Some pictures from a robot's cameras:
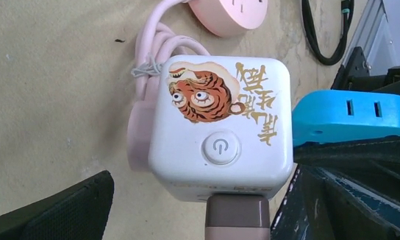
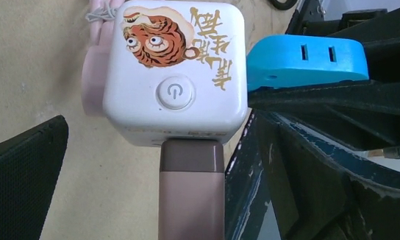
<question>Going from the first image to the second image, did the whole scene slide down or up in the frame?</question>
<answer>up</answer>
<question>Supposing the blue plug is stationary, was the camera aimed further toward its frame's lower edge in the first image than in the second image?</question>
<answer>no</answer>
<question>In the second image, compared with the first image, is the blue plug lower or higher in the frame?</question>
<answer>higher</answer>
